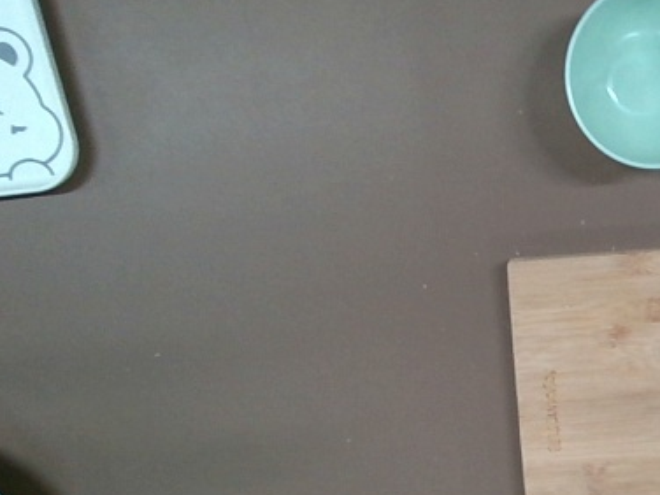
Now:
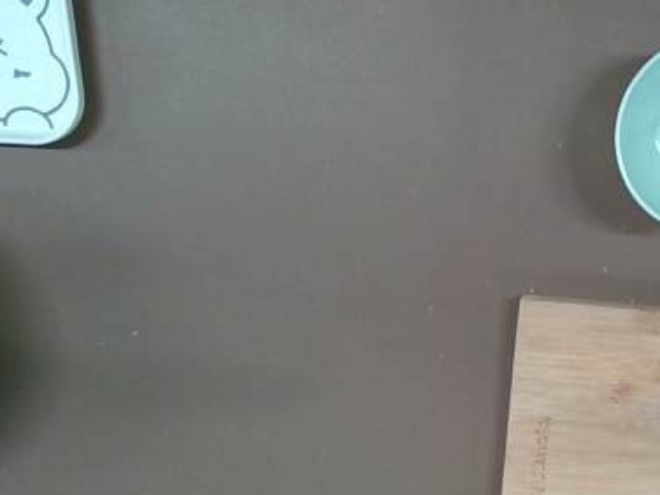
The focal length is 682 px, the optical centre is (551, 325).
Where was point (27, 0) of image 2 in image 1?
[13, 61]
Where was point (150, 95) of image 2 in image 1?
[136, 129]
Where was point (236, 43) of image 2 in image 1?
[206, 67]
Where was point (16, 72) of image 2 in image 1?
[13, 128]
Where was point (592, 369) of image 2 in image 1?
[586, 318]
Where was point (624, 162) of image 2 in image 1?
[580, 116]
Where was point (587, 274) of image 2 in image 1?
[566, 229]
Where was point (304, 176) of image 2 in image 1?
[288, 181]
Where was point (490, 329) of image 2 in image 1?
[484, 296]
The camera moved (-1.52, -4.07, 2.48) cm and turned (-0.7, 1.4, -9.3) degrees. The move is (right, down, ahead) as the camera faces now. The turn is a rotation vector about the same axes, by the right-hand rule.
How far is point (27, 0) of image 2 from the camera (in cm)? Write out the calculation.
In image 1: (13, 61)
Lens distortion: too large to triangulate
Depth ~ 43.3 cm
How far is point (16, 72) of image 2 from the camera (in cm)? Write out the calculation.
In image 1: (13, 128)
Lens distortion: too large to triangulate
Depth ~ 44.3 cm
